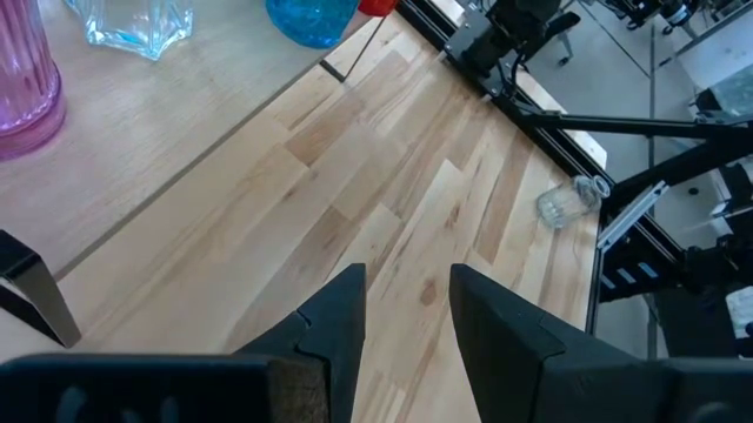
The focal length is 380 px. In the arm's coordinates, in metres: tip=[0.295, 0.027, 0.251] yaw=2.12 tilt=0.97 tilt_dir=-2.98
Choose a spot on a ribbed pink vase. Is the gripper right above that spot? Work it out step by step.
Ribbed pink vase: at (32, 105)
Where the gripper would land: (235, 379)
Offset right in the image: about -0.133 m
Offset up in the image: about 0.083 m
Image right, in the arm's axes = (cos(yaw), sin(yaw)) = (cos(2.12), sin(2.12)) = (-0.522, 0.853)
Image up, in the arm's axes = (-sin(yaw), cos(yaw)) = (-0.853, -0.522)
Move = offset right * image right + offset up * image up = -0.133 * (-0.522, 0.853) + 0.083 * (-0.853, -0.522) = (-0.001, -0.157) m
New position = tip + move = (0.295, 0.027) + (-0.001, -0.157) = (0.294, -0.130) m
Length of the move = sqrt((-0.001)^2 + (-0.157)^2) = 0.157 m
Lined up (within 0.02 m)? 0.157 >= 0.02, so no
